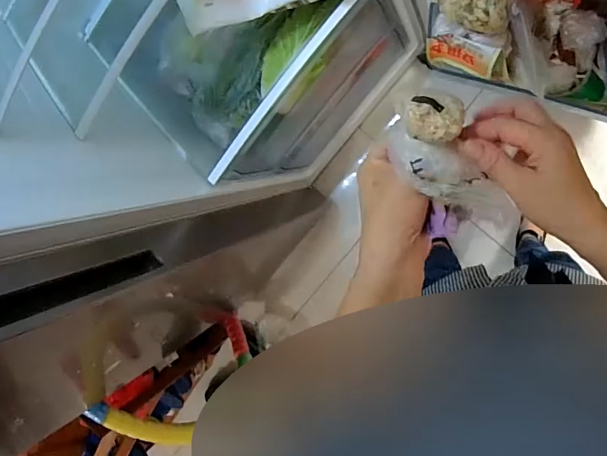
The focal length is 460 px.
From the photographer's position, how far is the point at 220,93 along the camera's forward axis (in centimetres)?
83.6

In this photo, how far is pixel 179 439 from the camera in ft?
2.534

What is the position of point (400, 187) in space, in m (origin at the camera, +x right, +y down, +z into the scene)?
(0.070, -0.029, 0.324)

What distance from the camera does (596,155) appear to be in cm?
109.5

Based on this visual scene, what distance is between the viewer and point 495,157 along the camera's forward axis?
0.298m

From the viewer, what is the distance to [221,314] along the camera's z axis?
147.0 centimetres

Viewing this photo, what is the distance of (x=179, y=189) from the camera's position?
75.2 centimetres

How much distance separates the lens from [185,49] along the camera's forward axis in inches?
34.77

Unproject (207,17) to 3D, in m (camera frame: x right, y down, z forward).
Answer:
(-0.148, -0.292, 0.594)

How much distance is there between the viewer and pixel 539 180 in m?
0.282

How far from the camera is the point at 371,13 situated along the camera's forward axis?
786mm
